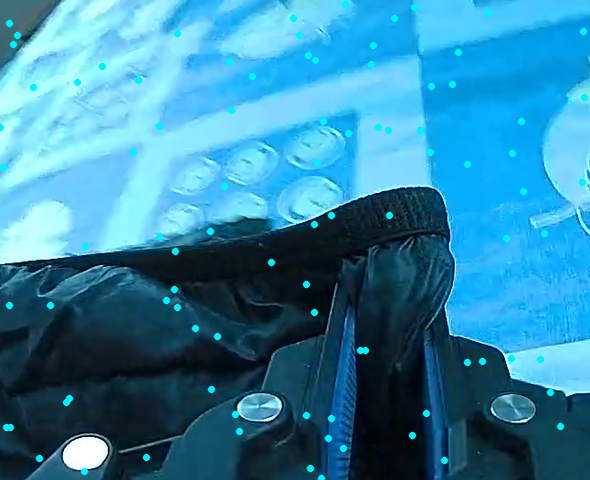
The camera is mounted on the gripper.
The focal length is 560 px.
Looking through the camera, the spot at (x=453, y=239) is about 264 millimetres away.
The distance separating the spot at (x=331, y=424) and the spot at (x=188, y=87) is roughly 473 millimetres.
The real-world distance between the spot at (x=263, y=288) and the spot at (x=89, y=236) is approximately 295 millimetres.
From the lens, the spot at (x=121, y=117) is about 540 millimetres away.
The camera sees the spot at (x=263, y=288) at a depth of 168 millimetres.
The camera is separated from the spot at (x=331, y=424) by 77 millimetres.
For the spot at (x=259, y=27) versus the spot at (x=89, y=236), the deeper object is the spot at (x=259, y=27).
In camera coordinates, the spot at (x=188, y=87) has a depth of 508 millimetres.
